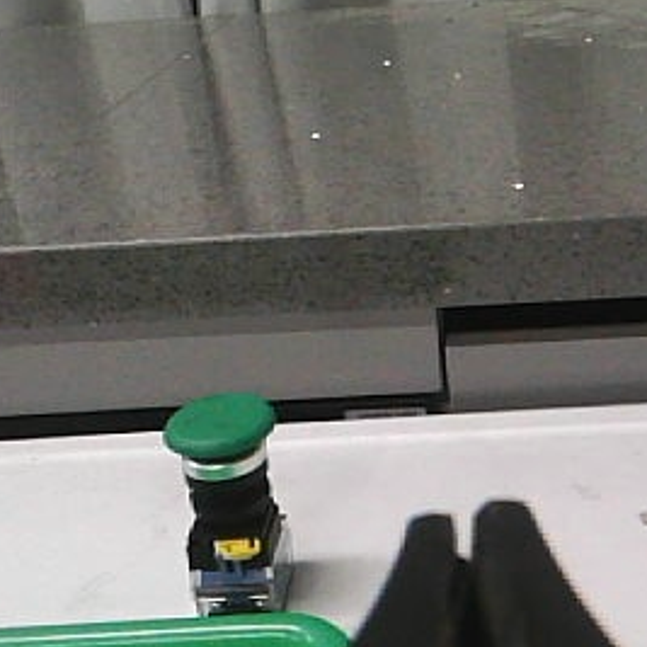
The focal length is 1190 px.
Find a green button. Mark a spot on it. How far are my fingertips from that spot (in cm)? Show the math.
Where the fingertips would meet: pixel (488, 600), depth ≈ 11.7 cm
Green button: pixel (219, 427), depth ≈ 41.1 cm
Ahead = object depth - fingertip depth = 41.1 - 11.7 = 29.4 cm
Right of the fingertips ≈ -8.5 cm
Down from the fingertips ≈ 2.2 cm
Distance = √(ahead² + right² + down²) = √(29.4² + (-8.5)² + 2.2²) = 30.7 cm
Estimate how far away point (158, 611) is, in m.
0.44
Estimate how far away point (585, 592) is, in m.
0.43
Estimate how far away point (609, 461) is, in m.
0.51
